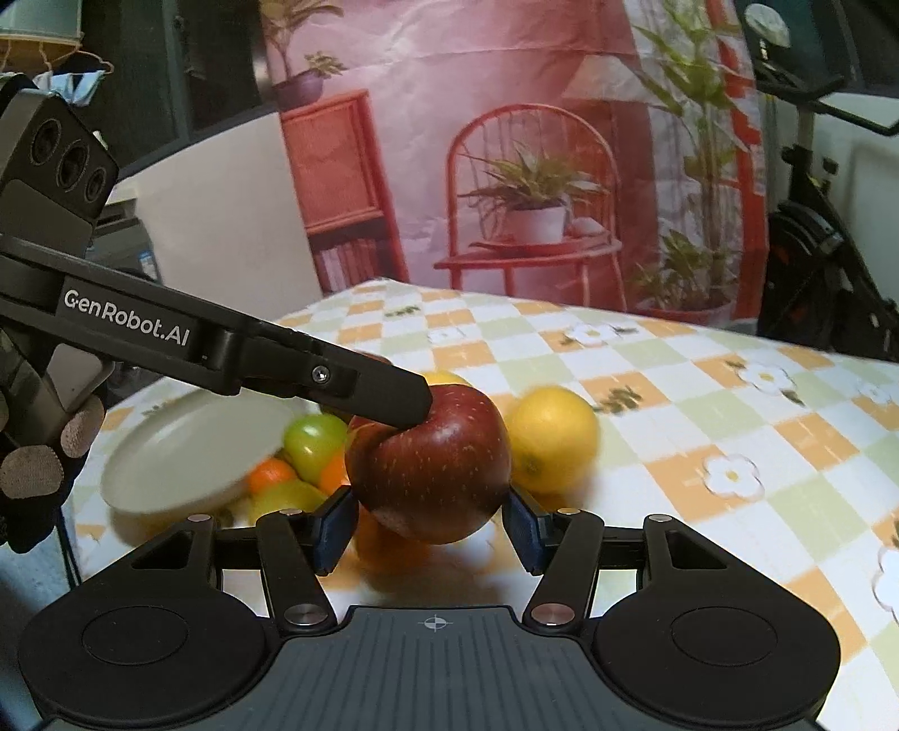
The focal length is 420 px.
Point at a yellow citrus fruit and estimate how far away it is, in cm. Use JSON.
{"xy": [554, 427], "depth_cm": 19.9}
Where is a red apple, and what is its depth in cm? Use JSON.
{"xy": [435, 481], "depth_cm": 12.0}
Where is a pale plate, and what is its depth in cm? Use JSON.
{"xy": [185, 460], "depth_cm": 31.1}
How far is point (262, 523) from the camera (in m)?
0.091
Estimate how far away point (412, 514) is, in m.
0.124
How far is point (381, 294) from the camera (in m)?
0.650
